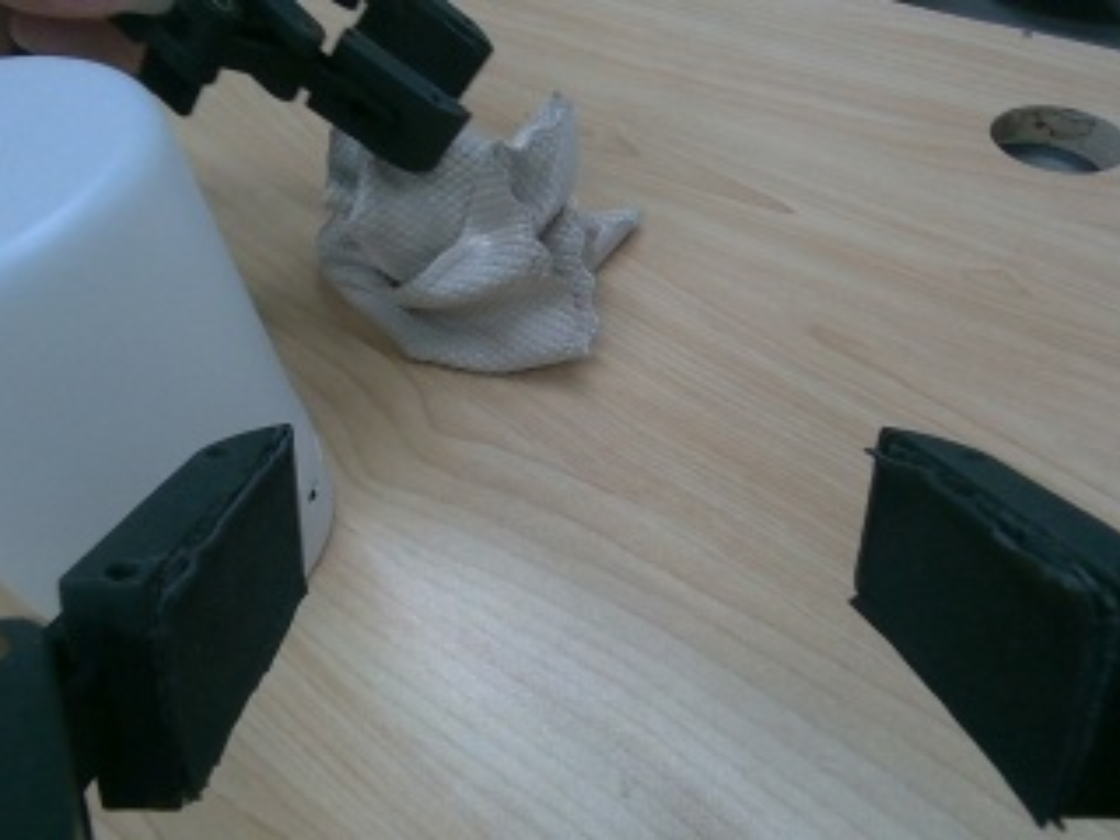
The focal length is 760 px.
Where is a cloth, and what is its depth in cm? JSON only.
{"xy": [467, 250], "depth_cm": 23.0}
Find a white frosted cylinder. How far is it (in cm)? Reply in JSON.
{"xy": [22, 348], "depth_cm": 11.6}
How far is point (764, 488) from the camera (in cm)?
21.4
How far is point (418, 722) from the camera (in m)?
0.182
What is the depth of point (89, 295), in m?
0.119
